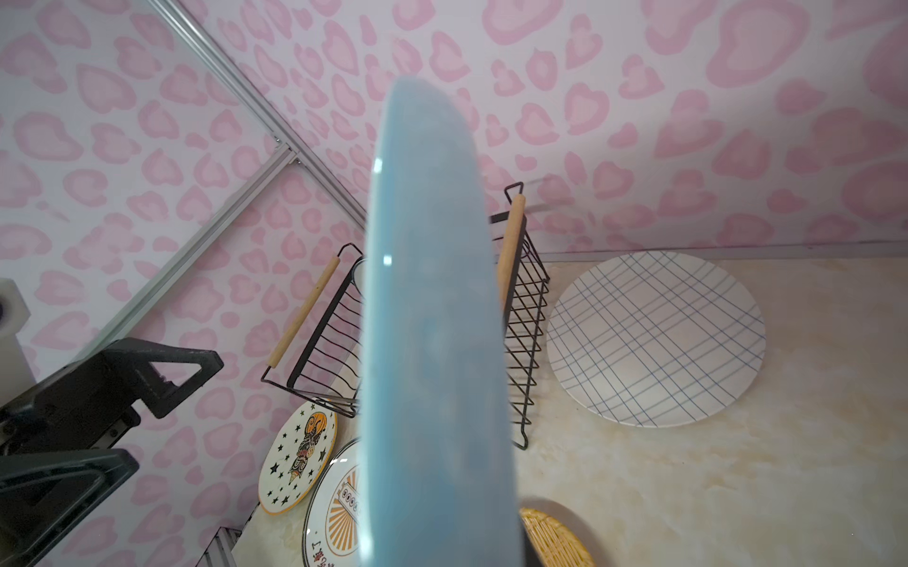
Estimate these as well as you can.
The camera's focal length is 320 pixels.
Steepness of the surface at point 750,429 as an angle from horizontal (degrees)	0
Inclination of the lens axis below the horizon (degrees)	36
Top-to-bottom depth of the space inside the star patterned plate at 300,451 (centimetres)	1.2
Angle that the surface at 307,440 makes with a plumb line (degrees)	86
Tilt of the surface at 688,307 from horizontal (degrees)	2
